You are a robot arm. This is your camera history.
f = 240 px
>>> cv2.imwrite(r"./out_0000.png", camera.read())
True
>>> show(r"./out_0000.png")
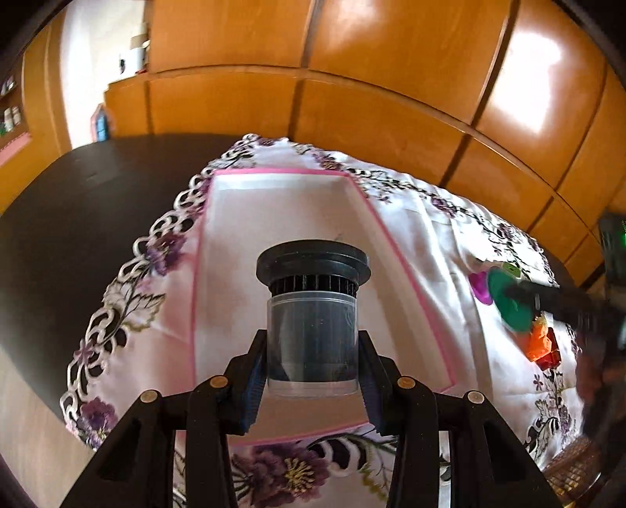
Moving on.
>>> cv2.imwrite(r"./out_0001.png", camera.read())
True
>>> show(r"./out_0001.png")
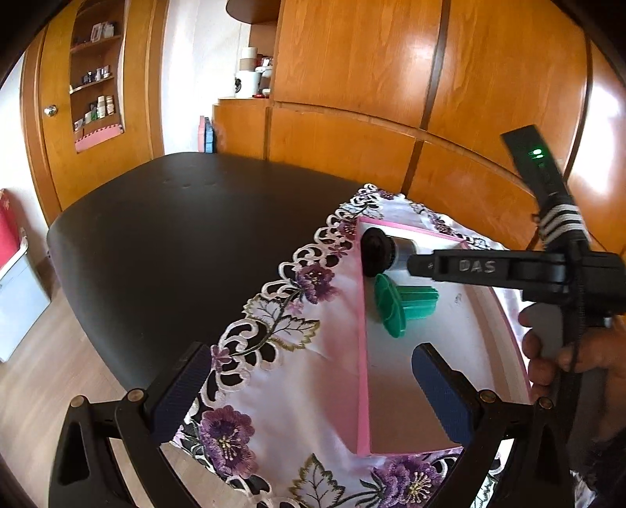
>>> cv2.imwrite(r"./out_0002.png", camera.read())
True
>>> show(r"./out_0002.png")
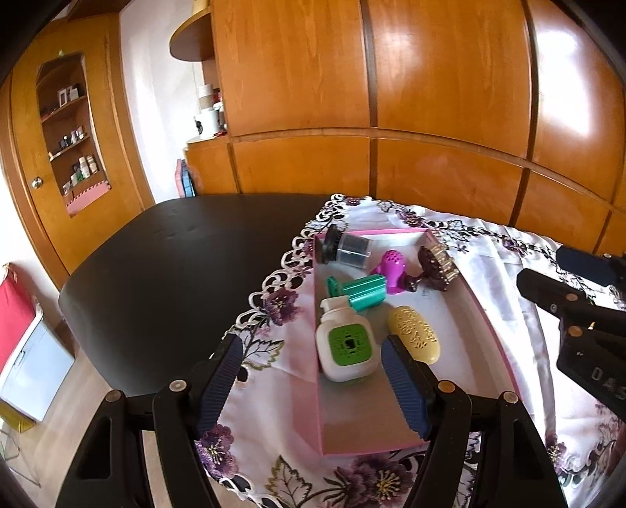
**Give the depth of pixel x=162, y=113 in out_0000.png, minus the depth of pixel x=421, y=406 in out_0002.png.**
35 centimetres.

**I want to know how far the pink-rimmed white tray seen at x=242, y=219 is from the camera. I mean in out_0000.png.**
Approximately 26 centimetres.

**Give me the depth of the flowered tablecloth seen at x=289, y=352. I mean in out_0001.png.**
Approximately 21 centimetres.

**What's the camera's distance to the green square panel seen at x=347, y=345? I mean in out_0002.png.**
Approximately 20 centimetres.

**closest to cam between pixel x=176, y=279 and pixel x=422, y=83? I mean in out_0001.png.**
Pixel x=176, y=279.

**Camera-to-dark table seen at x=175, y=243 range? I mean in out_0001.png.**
Approximately 31 centimetres.

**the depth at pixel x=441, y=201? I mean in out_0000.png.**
Approximately 41 centimetres.

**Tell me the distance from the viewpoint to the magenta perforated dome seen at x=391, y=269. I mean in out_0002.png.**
Approximately 29 centimetres.

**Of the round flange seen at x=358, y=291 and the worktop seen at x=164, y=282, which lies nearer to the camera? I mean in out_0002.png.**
The round flange.

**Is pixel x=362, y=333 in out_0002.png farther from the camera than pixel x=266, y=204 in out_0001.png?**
Nope.

